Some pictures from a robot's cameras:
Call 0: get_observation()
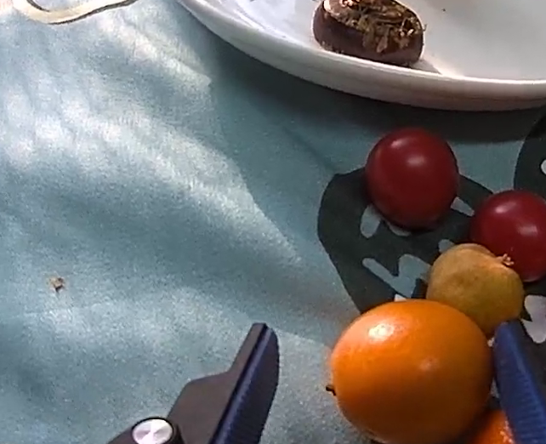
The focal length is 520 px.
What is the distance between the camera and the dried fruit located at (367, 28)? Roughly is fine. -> 18 cm.
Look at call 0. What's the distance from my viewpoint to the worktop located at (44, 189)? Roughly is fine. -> 17 cm.
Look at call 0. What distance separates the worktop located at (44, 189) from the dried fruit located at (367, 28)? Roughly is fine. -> 13 cm.
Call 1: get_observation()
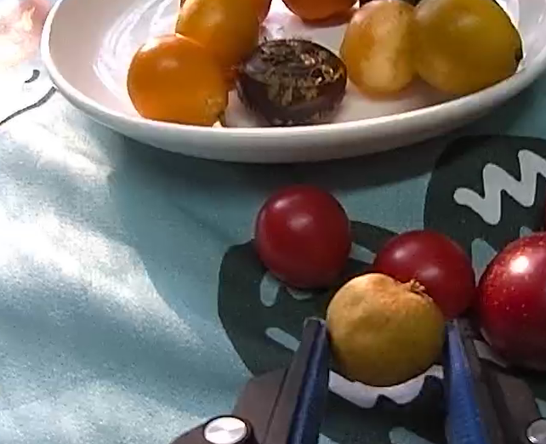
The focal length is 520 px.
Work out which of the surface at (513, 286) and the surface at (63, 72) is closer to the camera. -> The surface at (513, 286).
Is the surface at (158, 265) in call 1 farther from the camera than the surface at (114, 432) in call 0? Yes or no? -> Yes.
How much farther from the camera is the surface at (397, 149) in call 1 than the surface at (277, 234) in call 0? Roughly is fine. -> 3 cm.
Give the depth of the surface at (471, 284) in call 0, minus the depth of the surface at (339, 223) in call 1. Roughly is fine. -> -2 cm.
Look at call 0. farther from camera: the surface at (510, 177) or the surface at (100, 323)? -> The surface at (510, 177).
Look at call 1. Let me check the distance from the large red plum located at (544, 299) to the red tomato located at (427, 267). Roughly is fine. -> 3 cm.
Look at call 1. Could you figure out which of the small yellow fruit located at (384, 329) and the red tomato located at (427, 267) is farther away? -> The red tomato.
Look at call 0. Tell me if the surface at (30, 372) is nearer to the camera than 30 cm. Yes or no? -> Yes.
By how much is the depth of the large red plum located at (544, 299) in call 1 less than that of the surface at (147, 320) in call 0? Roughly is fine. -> 3 cm.
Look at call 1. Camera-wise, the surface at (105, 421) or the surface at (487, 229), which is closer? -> The surface at (105, 421).
